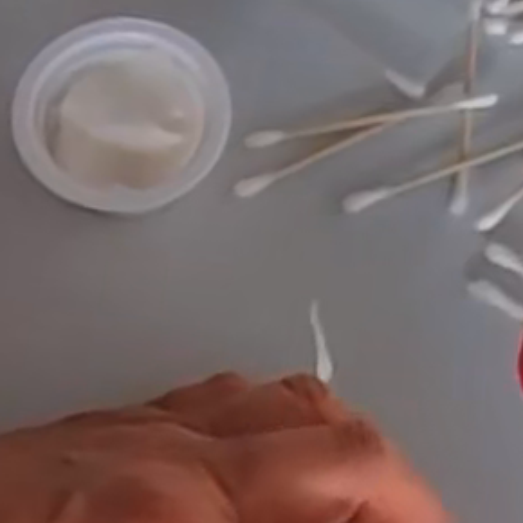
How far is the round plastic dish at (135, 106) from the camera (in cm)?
34.1
